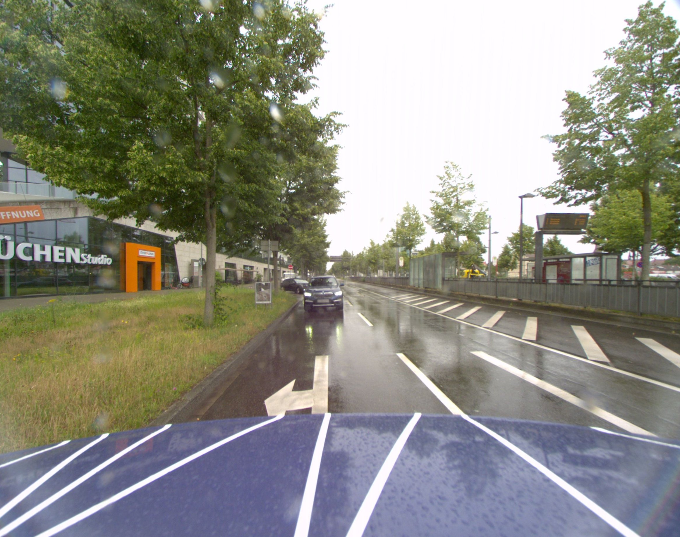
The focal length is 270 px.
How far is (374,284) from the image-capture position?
41061mm

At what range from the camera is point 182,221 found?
663 centimetres

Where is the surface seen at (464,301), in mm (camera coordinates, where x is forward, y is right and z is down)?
(14832, 6782, 1831)

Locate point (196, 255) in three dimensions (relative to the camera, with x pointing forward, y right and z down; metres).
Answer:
(32.33, -17.92, -1.61)

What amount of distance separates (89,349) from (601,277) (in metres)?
29.0

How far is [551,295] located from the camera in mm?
9900

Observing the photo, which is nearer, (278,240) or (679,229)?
(278,240)

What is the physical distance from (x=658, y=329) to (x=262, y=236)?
16442mm

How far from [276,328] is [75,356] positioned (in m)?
4.80

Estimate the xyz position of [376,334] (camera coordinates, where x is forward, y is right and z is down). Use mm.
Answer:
(7546, 1019, 1895)

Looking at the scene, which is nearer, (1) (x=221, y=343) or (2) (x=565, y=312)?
(1) (x=221, y=343)

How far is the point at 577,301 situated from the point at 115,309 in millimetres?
16174

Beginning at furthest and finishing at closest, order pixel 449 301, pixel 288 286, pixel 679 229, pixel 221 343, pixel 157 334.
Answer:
pixel 679 229 → pixel 288 286 → pixel 449 301 → pixel 157 334 → pixel 221 343

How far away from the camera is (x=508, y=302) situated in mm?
12032

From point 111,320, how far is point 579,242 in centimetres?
4238

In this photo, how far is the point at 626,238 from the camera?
19.1m

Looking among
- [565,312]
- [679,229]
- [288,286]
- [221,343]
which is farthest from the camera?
[679,229]

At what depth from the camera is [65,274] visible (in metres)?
37.6

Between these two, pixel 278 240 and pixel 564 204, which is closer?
pixel 564 204

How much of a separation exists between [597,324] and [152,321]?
518 inches

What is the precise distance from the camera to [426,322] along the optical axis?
9.39m

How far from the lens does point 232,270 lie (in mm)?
43463

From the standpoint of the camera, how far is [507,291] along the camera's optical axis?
39.8 ft
